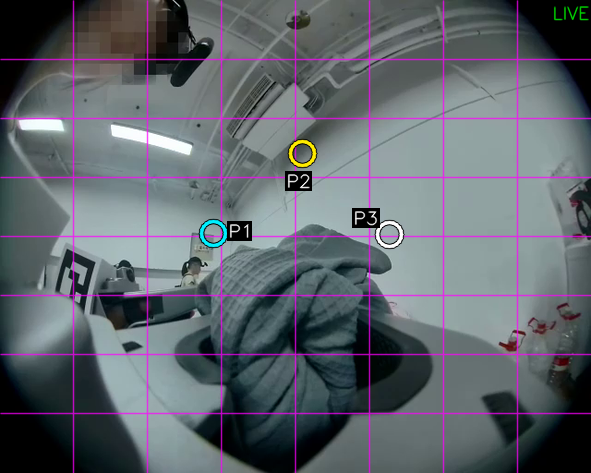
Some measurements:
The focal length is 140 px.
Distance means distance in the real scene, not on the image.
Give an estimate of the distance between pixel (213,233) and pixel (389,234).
3.12 metres.
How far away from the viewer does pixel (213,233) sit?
2.78 metres.
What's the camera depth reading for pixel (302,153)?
1.82 metres.
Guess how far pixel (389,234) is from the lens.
0.96 metres.
